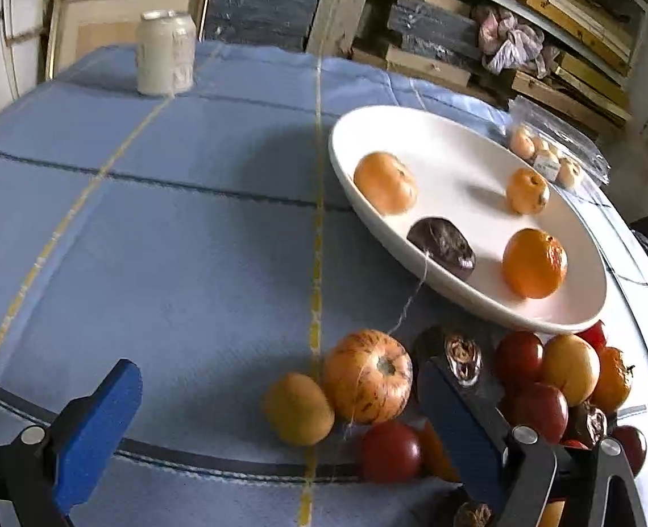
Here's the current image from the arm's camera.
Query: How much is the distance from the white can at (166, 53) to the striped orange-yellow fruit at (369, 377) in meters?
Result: 0.336 metres
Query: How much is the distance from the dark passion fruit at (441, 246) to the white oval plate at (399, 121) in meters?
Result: 0.177 metres
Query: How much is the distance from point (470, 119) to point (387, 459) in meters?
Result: 0.515 metres
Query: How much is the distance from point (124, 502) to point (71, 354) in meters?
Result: 0.072 metres
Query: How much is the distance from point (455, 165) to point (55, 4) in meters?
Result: 1.491 metres
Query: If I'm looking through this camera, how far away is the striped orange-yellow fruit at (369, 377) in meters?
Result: 0.130 metres
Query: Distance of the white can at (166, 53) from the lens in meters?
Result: 0.274 metres
